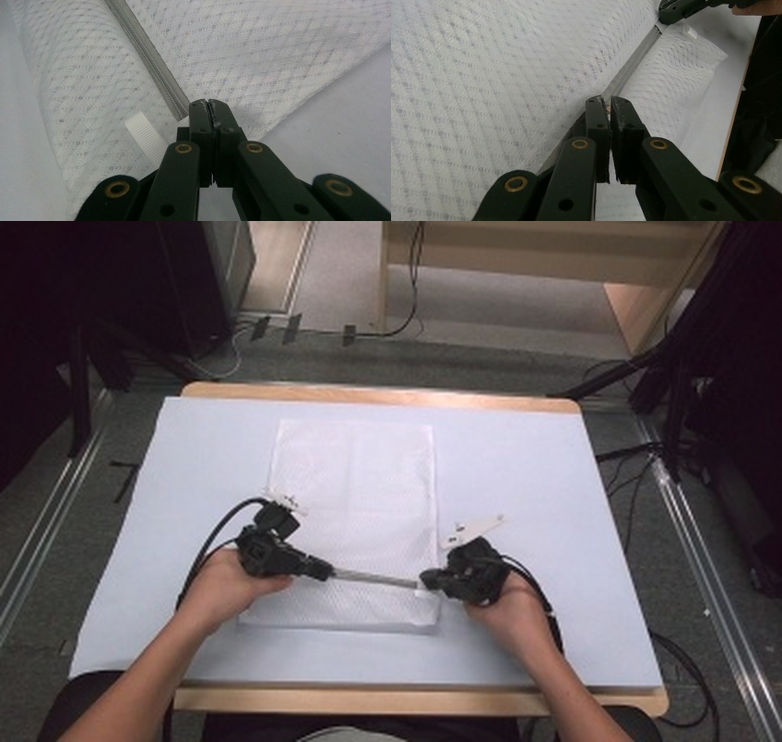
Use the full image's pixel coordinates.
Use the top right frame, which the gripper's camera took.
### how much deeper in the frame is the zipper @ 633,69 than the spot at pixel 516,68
4.5 cm

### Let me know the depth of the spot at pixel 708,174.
18.9 cm

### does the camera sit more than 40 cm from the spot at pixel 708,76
no

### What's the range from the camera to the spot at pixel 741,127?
29.2 cm

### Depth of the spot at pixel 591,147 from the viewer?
7.1 cm

